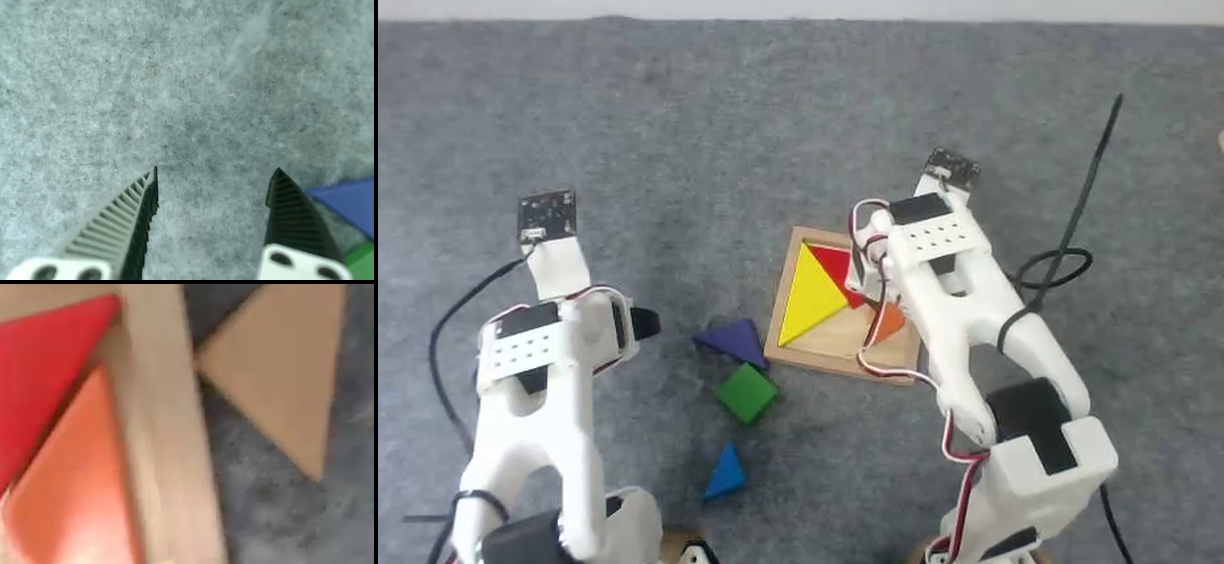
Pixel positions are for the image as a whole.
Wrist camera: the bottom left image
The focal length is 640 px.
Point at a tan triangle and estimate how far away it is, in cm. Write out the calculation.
Location: (282, 357)
Edges: (217, 329), (339, 345)
Size in the image = √((339 − 217)² + (345 − 329)²) = 123 px
Real size ≈ 2.2 cm
Depth = focal length × real size ÷ size in the image = 640 × 2.2 ÷ 123 = 11.4 cm
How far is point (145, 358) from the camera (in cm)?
11.5
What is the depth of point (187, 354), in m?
0.115
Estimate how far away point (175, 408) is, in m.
0.119
